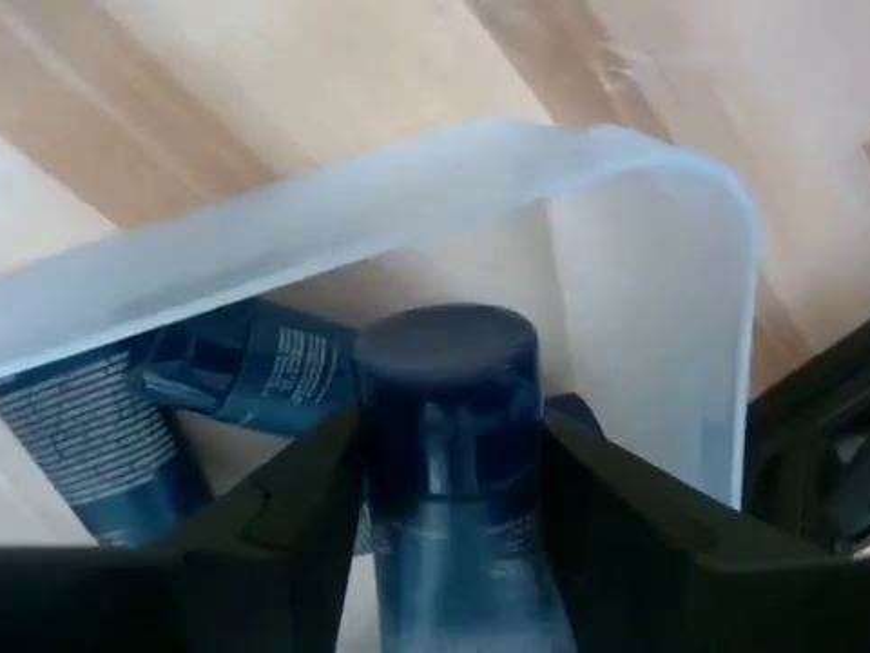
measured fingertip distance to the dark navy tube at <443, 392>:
3.2 centimetres
